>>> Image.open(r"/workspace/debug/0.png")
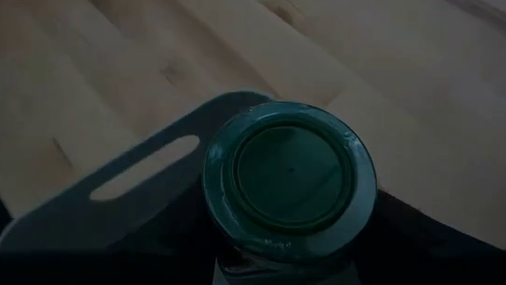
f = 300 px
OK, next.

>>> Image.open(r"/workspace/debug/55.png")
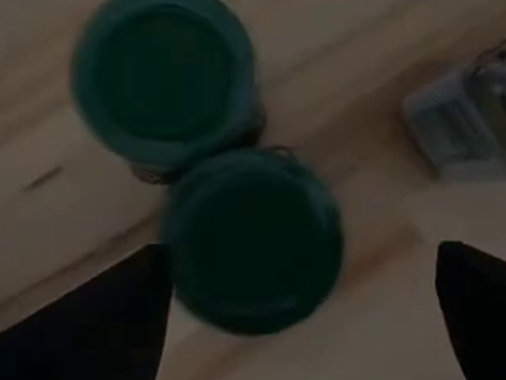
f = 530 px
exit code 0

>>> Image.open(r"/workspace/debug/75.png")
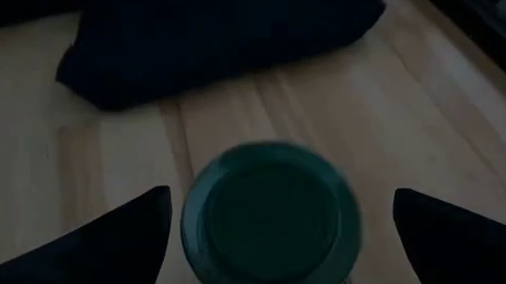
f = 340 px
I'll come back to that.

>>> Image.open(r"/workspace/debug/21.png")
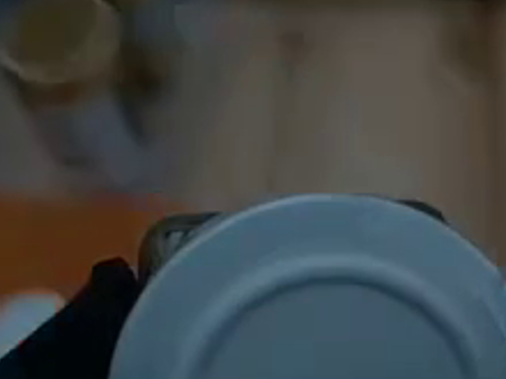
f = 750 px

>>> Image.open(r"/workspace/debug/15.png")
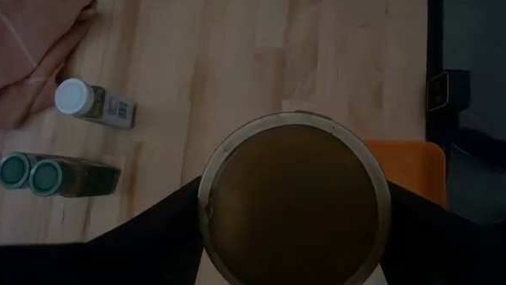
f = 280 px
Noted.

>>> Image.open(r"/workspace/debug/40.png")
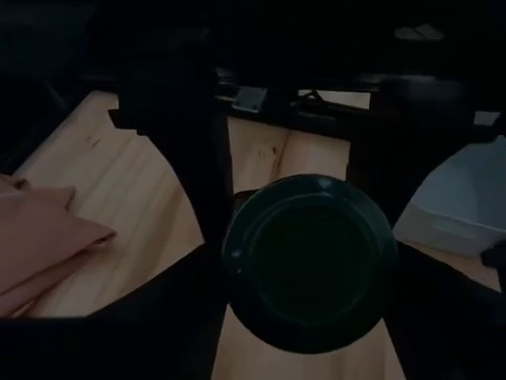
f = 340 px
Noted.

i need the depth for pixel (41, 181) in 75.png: 214 millimetres
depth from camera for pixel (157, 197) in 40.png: 515 millimetres
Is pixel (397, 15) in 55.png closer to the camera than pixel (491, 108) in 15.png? Yep
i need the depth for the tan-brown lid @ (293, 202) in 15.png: 84 millimetres
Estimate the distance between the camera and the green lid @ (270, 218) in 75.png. 85 millimetres
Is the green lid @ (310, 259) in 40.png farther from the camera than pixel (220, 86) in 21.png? Nope
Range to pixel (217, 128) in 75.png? 232 millimetres
